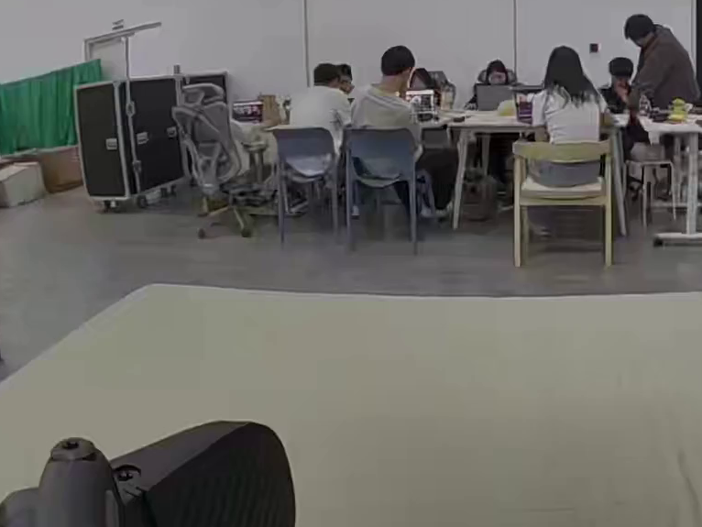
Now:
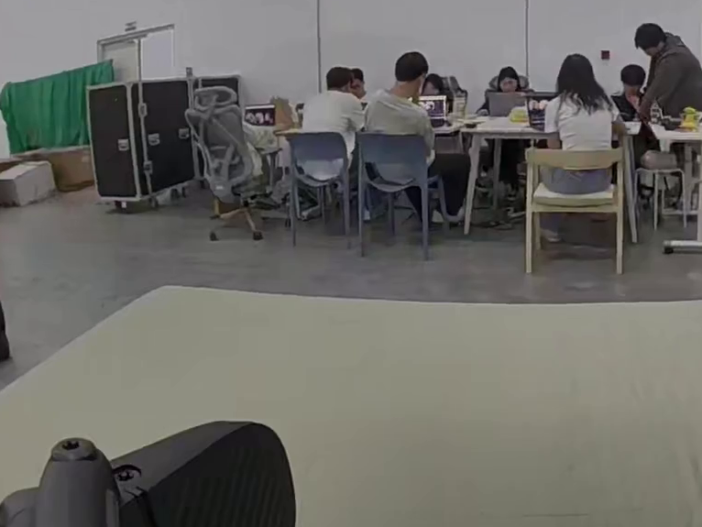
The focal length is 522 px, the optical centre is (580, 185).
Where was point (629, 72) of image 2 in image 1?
[617, 65]
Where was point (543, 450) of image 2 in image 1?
[530, 446]
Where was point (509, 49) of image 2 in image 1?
[497, 44]
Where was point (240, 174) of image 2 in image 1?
[228, 171]
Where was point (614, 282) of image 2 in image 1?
[603, 275]
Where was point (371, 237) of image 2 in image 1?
[360, 233]
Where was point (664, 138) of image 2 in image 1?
[653, 130]
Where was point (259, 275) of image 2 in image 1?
[248, 273]
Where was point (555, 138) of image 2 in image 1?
[543, 132]
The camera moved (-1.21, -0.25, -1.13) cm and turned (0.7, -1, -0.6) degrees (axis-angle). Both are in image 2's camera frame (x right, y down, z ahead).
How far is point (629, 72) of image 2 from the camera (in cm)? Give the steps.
Match in image 1: (617, 65)
Lens distortion: small
Corrected for the turn = (617, 65) rotated by (-0.7, 1, 0.6) degrees = (627, 72)
Disparity in x = 627 - 629 = -2 px, too small to triangulate
Estimated depth: about 433.2 cm
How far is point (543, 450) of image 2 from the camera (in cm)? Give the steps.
Match in image 1: (530, 446)
Lens distortion: too large to triangulate
Estimated depth: about 79.3 cm
